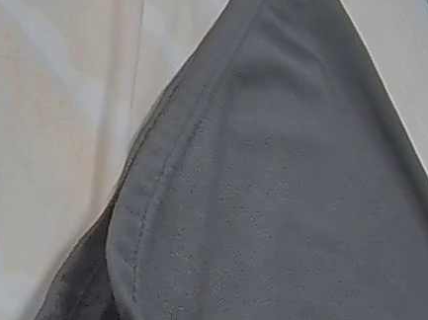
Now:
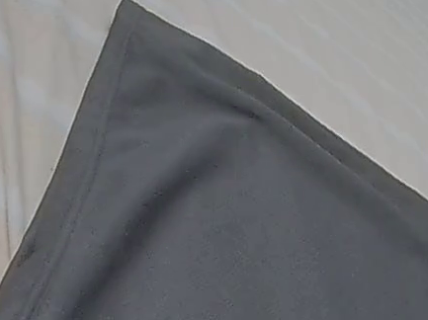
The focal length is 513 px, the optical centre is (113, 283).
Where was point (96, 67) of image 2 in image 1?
[213, 24]
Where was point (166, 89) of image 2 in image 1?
[270, 78]
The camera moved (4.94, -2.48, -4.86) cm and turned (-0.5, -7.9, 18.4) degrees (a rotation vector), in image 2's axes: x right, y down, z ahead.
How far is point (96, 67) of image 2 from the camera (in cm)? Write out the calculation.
Match in image 1: (213, 24)
Lens distortion: too large to triangulate
Estimated depth ≈ 28.9 cm
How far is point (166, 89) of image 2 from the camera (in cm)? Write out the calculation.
Match in image 1: (270, 78)
Lens distortion: too large to triangulate
Estimated depth ≈ 30.4 cm
